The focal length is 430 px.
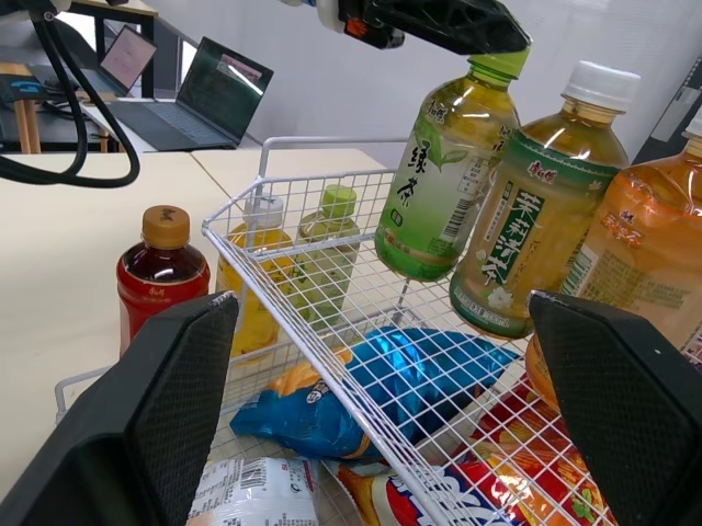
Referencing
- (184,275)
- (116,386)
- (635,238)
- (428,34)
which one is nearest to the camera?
(116,386)

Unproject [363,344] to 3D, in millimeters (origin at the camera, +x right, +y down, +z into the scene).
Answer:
(8, 52, 288)

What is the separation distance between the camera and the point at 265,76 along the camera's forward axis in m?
1.120

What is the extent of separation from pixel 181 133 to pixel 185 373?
1200 millimetres

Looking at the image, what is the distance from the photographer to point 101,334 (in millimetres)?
380

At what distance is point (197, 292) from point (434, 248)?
0.557 feet

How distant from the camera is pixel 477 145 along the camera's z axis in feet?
0.784

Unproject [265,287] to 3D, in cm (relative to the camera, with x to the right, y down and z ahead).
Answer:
(-4.5, 1.1, 22.5)

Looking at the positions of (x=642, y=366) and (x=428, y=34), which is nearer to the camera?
(x=642, y=366)

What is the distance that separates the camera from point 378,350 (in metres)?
0.291

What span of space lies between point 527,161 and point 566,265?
0.061 metres

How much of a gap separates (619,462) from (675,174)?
0.156m

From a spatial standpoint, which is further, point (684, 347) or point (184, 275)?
point (184, 275)

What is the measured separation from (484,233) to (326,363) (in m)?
0.122

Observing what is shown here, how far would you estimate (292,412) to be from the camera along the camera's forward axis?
264 millimetres

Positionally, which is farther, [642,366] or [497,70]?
[497,70]

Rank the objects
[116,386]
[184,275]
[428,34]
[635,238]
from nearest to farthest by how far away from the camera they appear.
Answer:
1. [116,386]
2. [635,238]
3. [428,34]
4. [184,275]

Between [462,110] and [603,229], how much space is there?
0.328 ft

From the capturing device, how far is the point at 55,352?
355mm

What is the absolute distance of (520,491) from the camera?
0.234m

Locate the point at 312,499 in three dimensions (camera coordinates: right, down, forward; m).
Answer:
(-0.024, 0.142, 0.260)

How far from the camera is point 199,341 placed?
0.254 feet

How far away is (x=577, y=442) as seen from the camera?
8.3 cm
